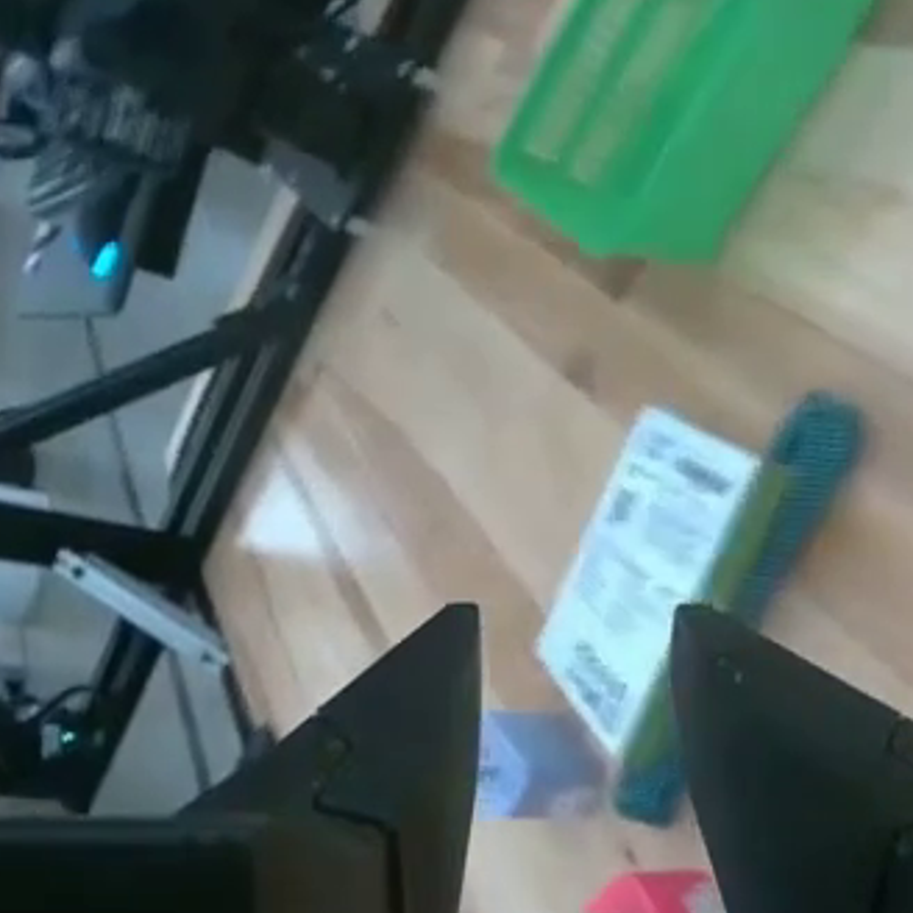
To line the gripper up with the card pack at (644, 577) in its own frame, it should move 1.7 in right and 3.7 in down.
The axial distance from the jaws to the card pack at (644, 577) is 8.0 in.
